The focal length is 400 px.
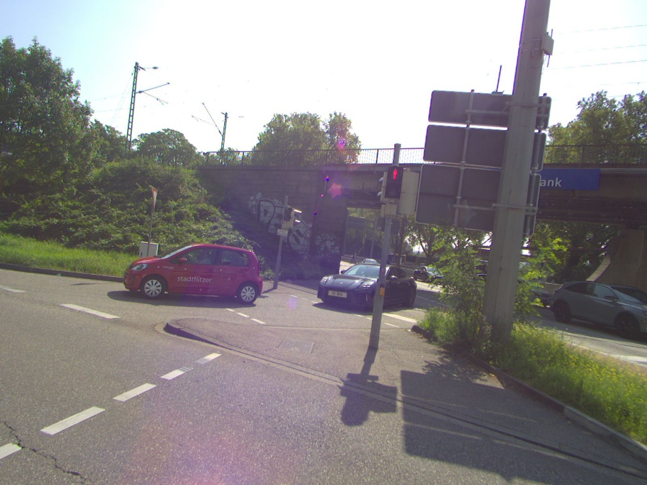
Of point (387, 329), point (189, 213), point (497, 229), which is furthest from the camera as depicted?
point (189, 213)

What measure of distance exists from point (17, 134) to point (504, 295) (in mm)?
17509

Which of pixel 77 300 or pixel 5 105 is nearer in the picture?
pixel 77 300

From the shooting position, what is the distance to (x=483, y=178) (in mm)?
8038

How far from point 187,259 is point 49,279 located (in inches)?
176

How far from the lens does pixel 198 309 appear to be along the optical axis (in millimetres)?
8815

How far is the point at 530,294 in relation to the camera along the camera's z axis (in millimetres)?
7401

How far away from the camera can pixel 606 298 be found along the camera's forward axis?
45.3 feet

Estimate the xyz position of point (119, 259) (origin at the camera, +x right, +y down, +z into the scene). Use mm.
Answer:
(-7460, 595, 14132)

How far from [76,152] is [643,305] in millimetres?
22093

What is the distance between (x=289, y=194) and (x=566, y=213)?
17649 millimetres

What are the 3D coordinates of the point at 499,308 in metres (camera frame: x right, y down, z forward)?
(3.14, 1.14, 7.34)

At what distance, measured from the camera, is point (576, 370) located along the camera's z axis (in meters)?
5.86

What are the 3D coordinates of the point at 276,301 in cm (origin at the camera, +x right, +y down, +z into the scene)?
(-144, 174, 1205)

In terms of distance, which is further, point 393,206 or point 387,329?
point 387,329

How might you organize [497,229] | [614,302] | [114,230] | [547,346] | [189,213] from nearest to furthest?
[547,346]
[497,229]
[614,302]
[114,230]
[189,213]

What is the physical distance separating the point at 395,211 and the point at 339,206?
17064 millimetres

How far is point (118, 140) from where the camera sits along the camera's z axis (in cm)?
6624

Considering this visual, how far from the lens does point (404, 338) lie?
27.8 ft

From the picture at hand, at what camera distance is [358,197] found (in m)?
26.2

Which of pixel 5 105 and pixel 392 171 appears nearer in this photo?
pixel 392 171

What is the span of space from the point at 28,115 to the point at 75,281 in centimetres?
923

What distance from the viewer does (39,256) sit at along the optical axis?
12622 millimetres
